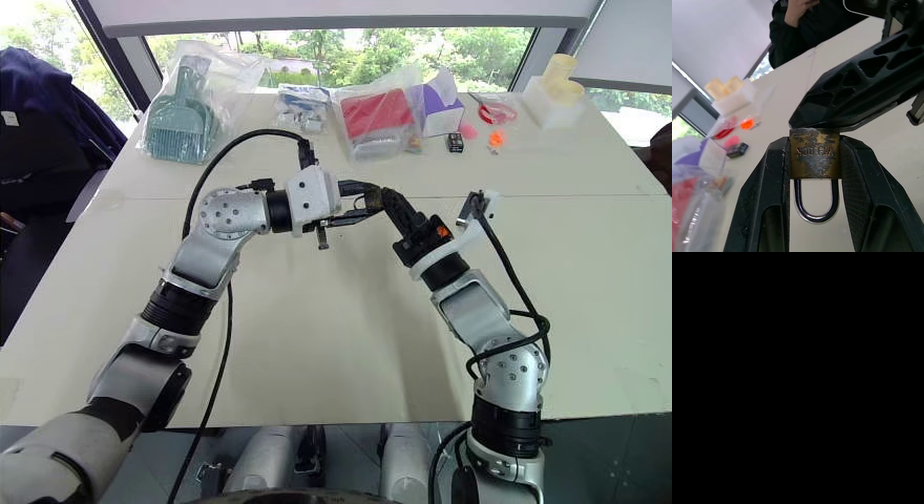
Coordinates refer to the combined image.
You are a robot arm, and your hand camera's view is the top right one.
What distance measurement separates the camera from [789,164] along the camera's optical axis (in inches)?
3.40

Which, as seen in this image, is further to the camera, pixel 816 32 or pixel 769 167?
pixel 816 32

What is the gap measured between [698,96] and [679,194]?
0.644 m

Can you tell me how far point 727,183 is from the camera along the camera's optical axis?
0.365m

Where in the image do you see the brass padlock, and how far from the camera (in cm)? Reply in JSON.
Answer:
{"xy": [814, 161], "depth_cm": 9.3}

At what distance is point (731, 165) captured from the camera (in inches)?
16.01

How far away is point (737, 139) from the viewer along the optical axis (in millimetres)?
470

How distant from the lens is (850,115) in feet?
0.305

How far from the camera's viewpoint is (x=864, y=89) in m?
0.085

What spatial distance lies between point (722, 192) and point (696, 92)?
65.4cm

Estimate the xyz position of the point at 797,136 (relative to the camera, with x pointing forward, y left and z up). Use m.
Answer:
(0.095, 0.000, -0.005)

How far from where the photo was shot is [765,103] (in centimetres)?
55.7

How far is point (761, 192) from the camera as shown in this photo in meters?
0.061

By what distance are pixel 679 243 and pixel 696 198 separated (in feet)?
0.190

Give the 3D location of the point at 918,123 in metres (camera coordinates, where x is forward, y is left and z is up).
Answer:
(0.121, -0.070, 0.002)

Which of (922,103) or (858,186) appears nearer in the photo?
(858,186)

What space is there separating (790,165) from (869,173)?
0.038 meters

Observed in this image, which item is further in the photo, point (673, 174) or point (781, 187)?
point (673, 174)
